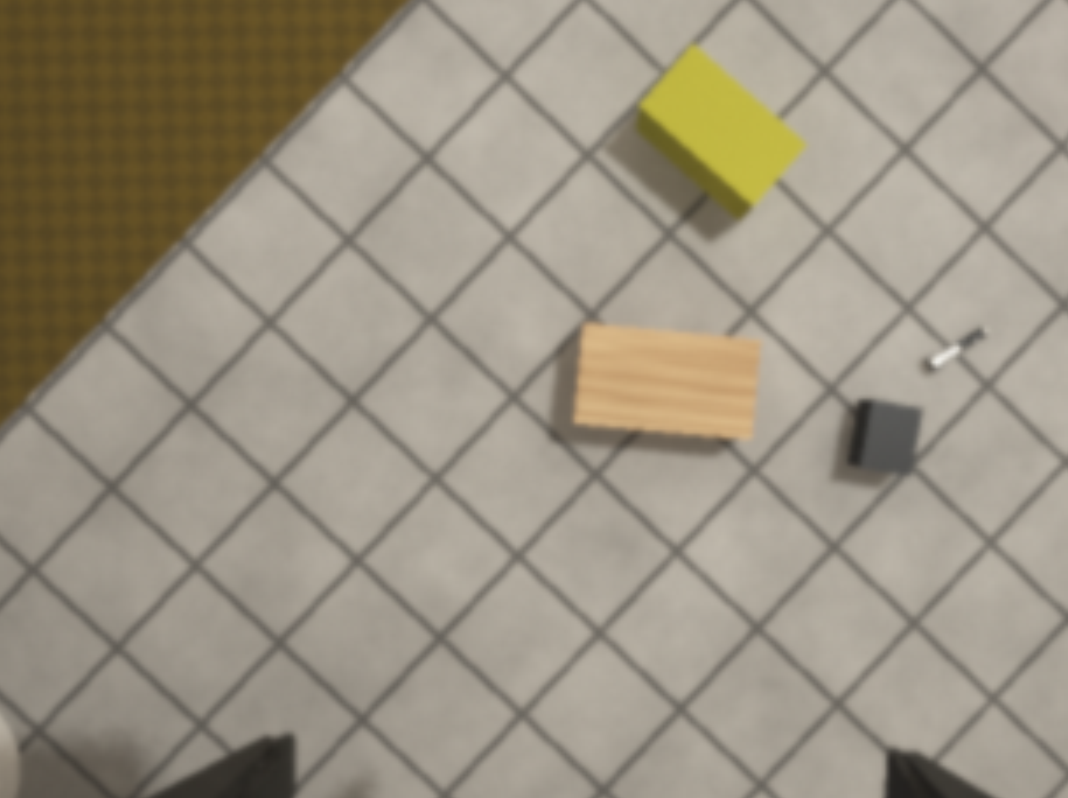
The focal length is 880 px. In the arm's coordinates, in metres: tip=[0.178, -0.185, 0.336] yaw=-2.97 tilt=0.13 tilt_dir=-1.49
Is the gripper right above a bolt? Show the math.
Bolt: pixel (950, 351)
Going straight down, the gripper lands at: (591, 504)
Gap right in the picture ≈ 0.182 m
Gap up in the picture ≈ 0.084 m
Picture right, in the arm's axes = (cos(yaw), sin(yaw)) = (cos(-2.97), sin(-2.97)) = (-0.985, -0.171)
Picture up, in the arm's axes = (-sin(yaw), cos(yaw)) = (0.171, -0.985)
Move = gap right · picture right + gap up · picture up = 0.182 · (-0.985, -0.171) + 0.084 · (0.171, -0.985) = (-0.165, -0.114) m
New position = tip + move = (0.178, -0.185) + (-0.165, -0.114) = (0.013, -0.299) m
Distance to move = √((-0.165)² + (-0.114)²) = 0.201 m
Lined up (within 0.02 m)? 0.201 ≥ 0.02, so no
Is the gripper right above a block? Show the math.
Block: pixel (667, 379)
Going straight down, the gripper lands at: (591, 504)
Gap right in the picture ≈ 0.035 m
Gap up in the picture ≈ 0.065 m
Picture right, in the arm's axes = (cos(yaw), sin(yaw)) = (cos(-2.97), sin(-2.97)) = (-0.985, -0.171)
Picture up, in the arm's axes = (-sin(yaw), cos(yaw)) = (0.171, -0.985)
Move = gap right · picture right + gap up · picture up = 0.035 · (-0.985, -0.171) + 0.065 · (0.171, -0.985) = (-0.023, -0.070) m
New position = tip + move = (0.178, -0.185) + (-0.023, -0.070) = (0.155, -0.255) m
Distance to move = √((-0.023)² + (-0.070)²) = 0.074 m
Lined up (within 0.02 m)? 0.074 ≥ 0.02, so no
